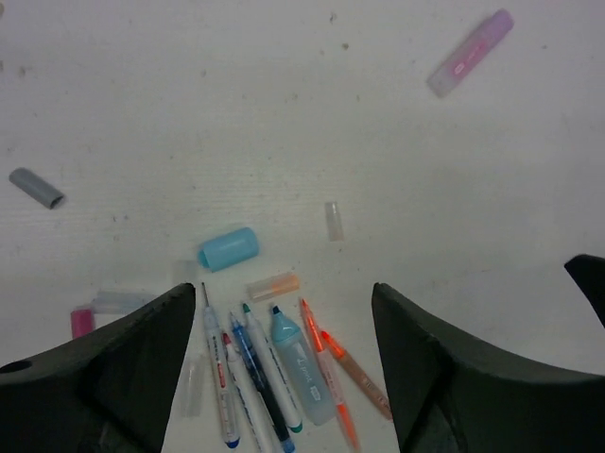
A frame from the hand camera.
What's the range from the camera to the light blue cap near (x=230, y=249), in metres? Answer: 0.272 m or so.
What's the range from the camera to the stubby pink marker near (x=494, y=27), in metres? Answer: 0.364 m or so.
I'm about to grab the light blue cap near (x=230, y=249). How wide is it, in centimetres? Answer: 2.2 cm wide.
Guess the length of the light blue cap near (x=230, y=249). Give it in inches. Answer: About 1.8 in, I think.
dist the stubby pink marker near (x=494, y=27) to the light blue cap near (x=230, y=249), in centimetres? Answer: The distance is about 33.9 cm.
